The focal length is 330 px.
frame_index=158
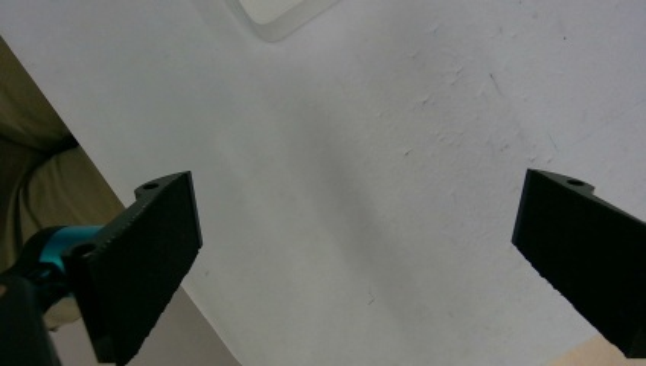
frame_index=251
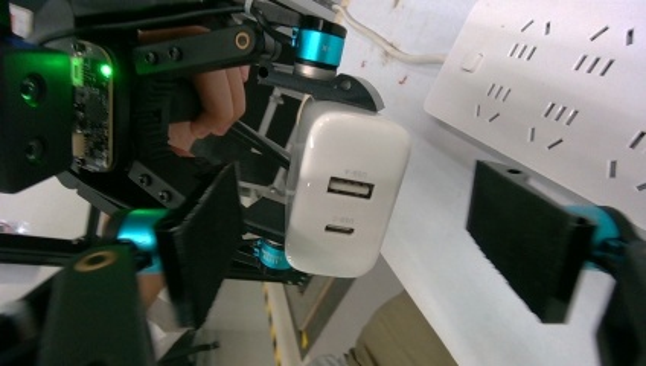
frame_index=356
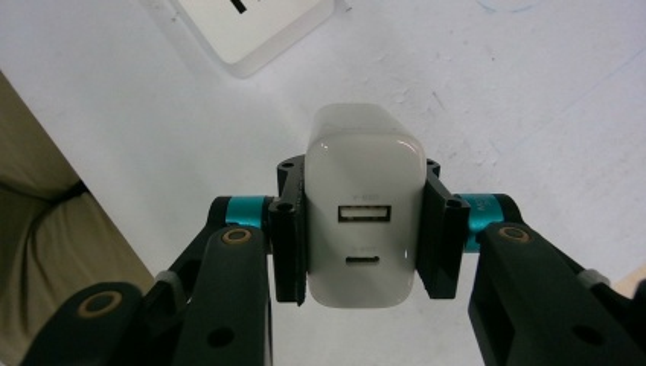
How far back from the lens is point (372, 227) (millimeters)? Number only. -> 93
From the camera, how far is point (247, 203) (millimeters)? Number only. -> 90
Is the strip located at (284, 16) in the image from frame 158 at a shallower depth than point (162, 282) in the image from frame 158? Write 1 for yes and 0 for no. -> 0
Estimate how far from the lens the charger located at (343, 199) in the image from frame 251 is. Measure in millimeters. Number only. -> 88
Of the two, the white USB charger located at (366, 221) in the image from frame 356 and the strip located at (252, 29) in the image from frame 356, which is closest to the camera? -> white USB charger
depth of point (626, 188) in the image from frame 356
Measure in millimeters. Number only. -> 232
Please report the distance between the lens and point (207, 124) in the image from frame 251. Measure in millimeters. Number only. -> 183
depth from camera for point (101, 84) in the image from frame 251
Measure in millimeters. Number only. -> 119
